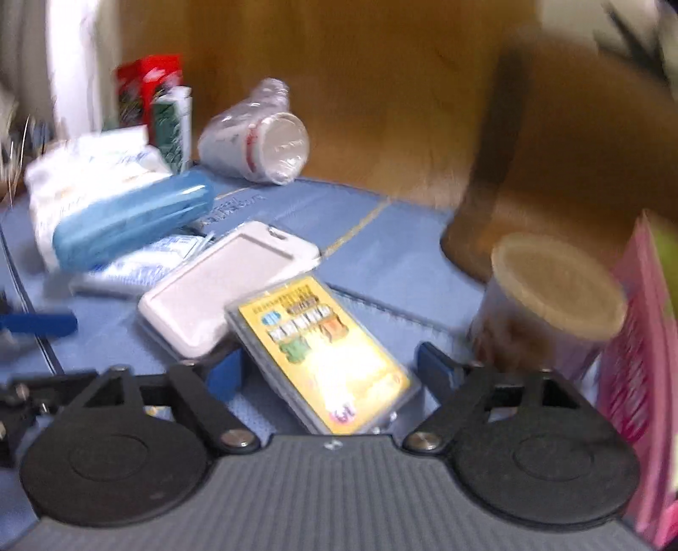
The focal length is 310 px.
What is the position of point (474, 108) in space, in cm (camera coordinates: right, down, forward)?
(17.1, -19.4, 31.0)

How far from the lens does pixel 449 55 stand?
0.939 ft

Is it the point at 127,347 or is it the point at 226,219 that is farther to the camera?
the point at 226,219

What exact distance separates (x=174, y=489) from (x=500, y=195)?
375 millimetres

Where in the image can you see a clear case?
[326,356]

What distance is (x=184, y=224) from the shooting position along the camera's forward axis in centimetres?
24.1

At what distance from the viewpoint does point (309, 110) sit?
40.5 cm

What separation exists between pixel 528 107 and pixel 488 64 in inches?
2.79

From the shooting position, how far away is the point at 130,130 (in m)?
0.27

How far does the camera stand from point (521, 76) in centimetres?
24.6

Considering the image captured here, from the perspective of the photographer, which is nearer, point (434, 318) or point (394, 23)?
point (434, 318)

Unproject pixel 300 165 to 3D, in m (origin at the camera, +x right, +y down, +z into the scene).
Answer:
(-0.038, -0.139, 0.391)

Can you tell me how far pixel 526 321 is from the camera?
0.12 meters

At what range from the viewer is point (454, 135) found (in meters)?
0.34

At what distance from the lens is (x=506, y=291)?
0.440ft

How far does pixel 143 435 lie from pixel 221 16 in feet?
1.83

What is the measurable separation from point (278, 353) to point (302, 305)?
0.03 metres

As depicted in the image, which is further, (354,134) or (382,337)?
(354,134)
